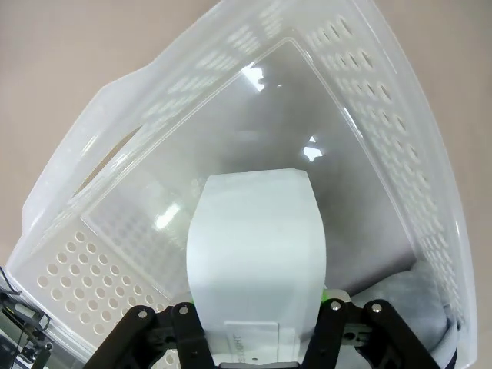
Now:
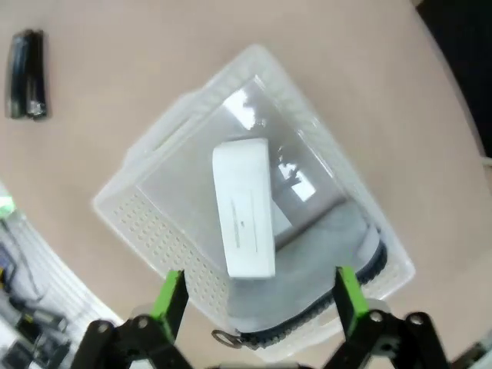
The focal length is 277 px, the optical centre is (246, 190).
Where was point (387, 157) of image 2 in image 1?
[480, 197]
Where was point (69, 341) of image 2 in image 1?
[49, 345]
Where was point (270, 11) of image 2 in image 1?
out of view
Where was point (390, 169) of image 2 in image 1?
[480, 213]
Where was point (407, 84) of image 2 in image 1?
out of view
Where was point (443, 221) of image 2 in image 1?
out of view
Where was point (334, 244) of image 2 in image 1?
hidden
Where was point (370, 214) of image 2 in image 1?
[457, 310]
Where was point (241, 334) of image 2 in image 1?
out of view
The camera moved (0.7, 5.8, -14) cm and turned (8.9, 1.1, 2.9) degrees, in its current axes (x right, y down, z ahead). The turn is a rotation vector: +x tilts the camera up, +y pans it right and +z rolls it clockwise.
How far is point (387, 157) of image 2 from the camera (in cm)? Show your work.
Same point in image 1: (480, 197)
Lens distortion: too large to triangulate
Depth by eye: about 29.5 cm
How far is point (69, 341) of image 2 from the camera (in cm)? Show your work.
Same point in image 1: (49, 345)
Lens distortion: too large to triangulate
Depth by eye: about 50.4 cm
